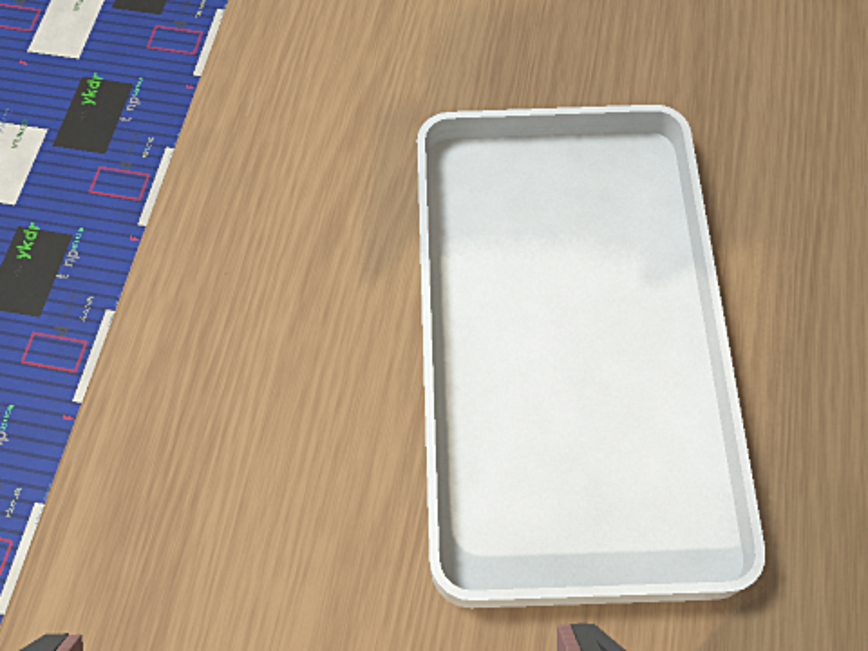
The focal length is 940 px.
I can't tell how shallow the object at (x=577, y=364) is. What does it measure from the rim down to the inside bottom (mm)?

13

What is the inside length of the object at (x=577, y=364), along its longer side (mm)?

176

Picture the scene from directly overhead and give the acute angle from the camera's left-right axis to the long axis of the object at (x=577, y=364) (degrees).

88

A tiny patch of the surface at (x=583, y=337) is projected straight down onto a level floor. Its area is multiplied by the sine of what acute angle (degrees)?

90

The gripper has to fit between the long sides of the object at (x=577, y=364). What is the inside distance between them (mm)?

98

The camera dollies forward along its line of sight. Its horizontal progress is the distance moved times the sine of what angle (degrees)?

25

